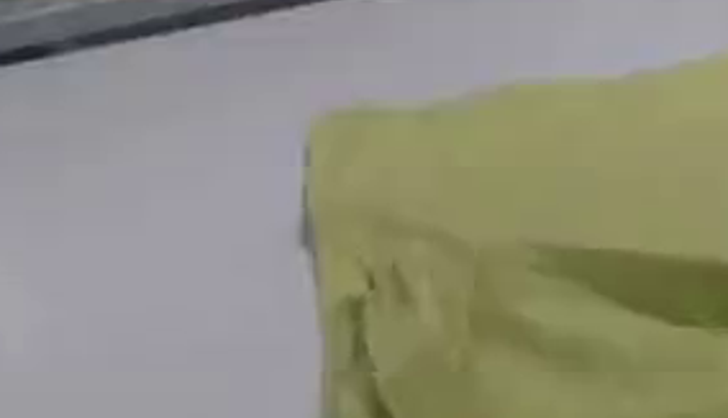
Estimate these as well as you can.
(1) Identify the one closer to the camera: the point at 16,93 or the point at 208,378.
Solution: The point at 208,378
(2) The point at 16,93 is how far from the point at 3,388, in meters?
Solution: 0.362 m
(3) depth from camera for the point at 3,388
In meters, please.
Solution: 0.303 m
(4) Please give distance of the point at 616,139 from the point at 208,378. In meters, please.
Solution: 0.213 m
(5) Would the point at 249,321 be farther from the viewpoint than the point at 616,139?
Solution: No
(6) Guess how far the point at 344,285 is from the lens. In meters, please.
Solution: 0.310 m
